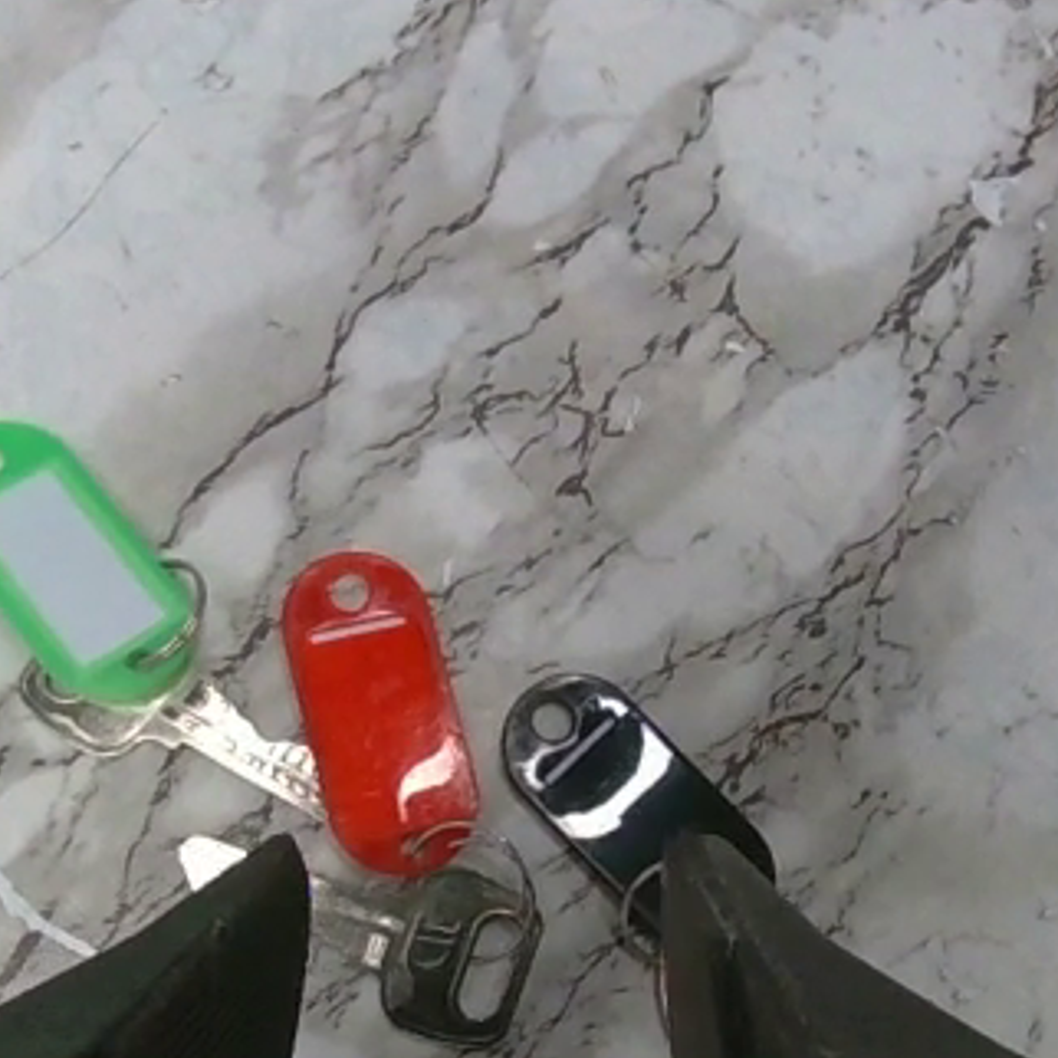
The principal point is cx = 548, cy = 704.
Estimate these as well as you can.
> so where's the red clip relative to the camera? x, y, z please, in cm, axes x forward, y right, z down.
(18.9, -2.8, -1.2)
> xyz of the green tag relative to the camera, in cm, axes x forward, y right, z down.
(18.0, -6.1, -1.2)
> Express the location of the silver key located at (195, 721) relative to the camera as a 3D vector in cm, with the axes being x forward, y right, z down.
(18.7, -5.1, 0.2)
